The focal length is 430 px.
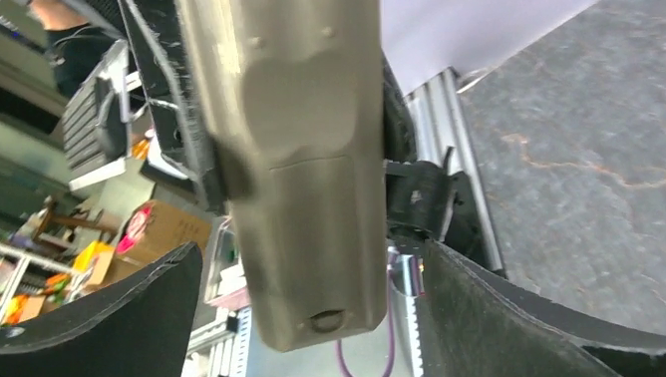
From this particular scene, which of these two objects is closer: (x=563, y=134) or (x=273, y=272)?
(x=273, y=272)

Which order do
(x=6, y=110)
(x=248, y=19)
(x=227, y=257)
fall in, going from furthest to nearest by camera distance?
(x=6, y=110)
(x=227, y=257)
(x=248, y=19)

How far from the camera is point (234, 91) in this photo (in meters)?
0.108

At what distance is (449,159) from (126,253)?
2686 mm

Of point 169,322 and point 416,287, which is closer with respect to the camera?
point 169,322

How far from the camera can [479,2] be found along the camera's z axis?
2.020ft

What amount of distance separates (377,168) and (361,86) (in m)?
0.025

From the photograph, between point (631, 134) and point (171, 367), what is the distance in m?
0.493

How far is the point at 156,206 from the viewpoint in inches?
107.79

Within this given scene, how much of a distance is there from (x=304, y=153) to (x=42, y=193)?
17.774ft

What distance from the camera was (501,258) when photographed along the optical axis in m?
0.488

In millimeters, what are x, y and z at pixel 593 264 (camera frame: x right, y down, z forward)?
(248, 73, 416)

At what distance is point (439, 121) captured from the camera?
66.3cm

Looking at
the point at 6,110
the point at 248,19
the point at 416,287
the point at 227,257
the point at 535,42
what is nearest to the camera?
the point at 248,19

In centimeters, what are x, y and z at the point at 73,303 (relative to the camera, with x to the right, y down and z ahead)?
(-5.6, 2.5, 8.9)

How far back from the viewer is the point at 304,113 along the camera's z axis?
0.114m

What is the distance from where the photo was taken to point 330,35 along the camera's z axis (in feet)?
0.350

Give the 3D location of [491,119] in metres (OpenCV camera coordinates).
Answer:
(0.213, -0.093, 0.594)

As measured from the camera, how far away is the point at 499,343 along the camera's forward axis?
0.290 ft

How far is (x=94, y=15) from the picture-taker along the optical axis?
0.608m

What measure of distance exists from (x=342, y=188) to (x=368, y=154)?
12mm

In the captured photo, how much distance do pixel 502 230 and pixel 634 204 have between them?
129 mm
